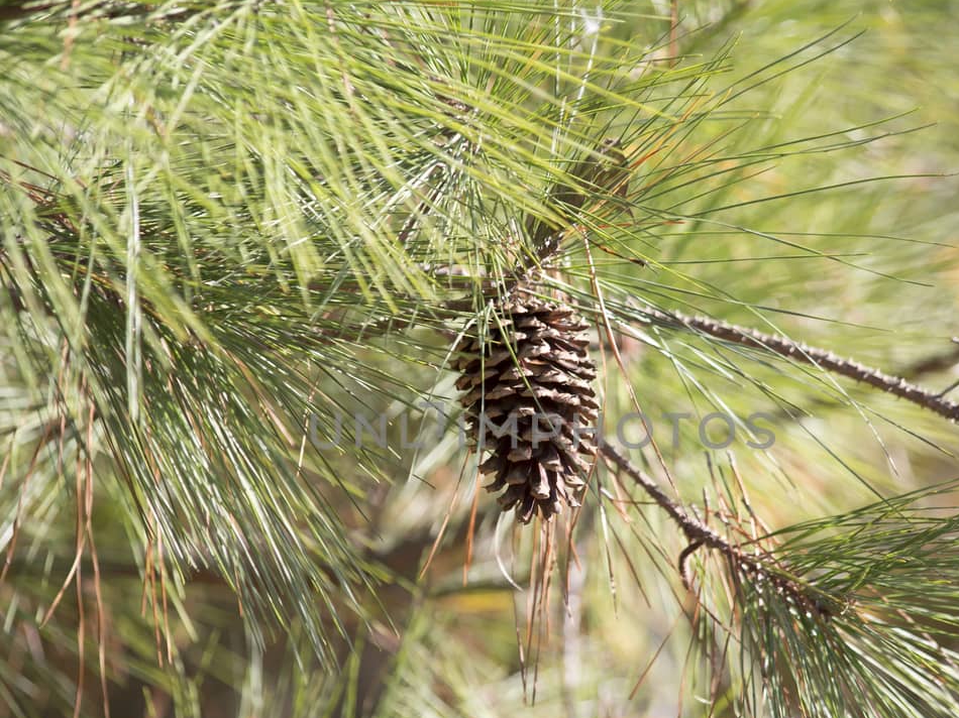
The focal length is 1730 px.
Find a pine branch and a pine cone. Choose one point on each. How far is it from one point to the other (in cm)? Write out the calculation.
Pine branch: pixel (718, 541), depth ≈ 77.4 cm
Pine cone: pixel (532, 405), depth ≈ 70.9 cm
Offset in the image plane ≈ 10.2 cm
Depth offset = 77.4 − 70.9 = 6.5 cm
Total distance = √(offset in the image plane² + depth offset²) = √(10.2² + 6.5²) = 12.1 cm
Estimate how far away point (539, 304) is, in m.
0.726
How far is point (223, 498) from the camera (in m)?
0.744
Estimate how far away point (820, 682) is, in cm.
75.6
